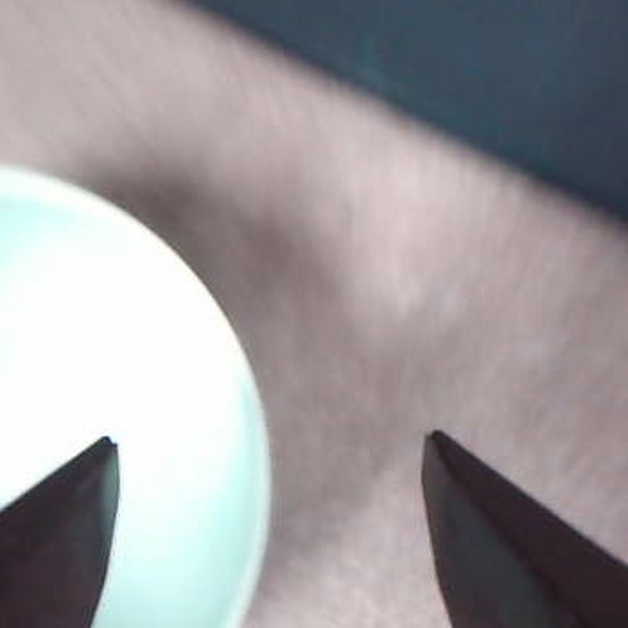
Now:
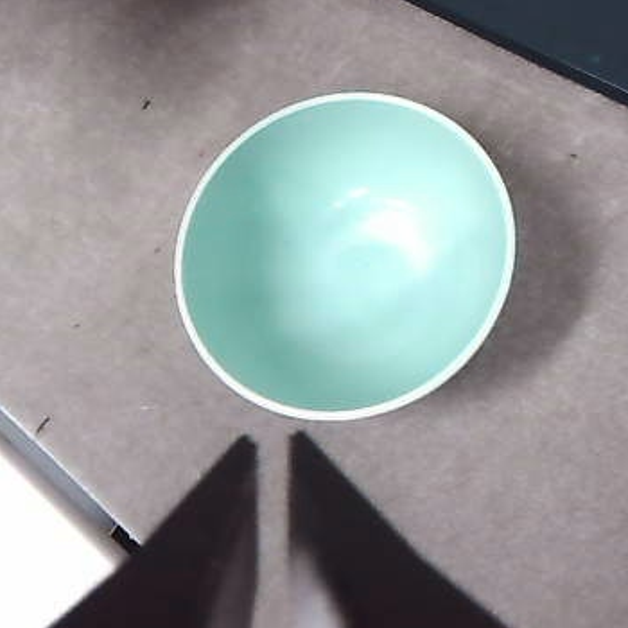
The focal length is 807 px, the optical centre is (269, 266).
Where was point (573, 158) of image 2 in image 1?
[351, 214]
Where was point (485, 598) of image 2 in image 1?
out of view
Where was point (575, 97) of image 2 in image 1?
[347, 114]
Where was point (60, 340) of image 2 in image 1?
out of view
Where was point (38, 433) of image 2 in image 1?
out of view
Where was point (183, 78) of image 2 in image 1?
out of view
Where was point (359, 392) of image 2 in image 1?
out of view
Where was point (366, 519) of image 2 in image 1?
on the gripper
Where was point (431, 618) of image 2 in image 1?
on the gripper
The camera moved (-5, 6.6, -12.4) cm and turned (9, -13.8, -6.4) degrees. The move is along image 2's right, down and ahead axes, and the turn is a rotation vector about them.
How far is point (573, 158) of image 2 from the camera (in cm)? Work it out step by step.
Same point in image 1: (351, 214)
Lens distortion: small
Corrected for the turn = (351, 214) rotated by (-9, 13.8, 6.4) degrees = (555, 364)
Disparity in y = 364 - 158 = 206 px
Pixels from centre = 364 - 266 = 98 px
Depth = (focal length × move down - pixels from centre × move ahead) / disparity = (807 × 6.6 - 98 × (-12.4)) / 206 = (5326.2 - (-1215.2)) / 206 = 6541.4 / 206 = 31.8 cm
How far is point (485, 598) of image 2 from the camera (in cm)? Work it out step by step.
Same point in image 1: out of view, so can't triangulate
Estimated depth ≈ 28.1 cm
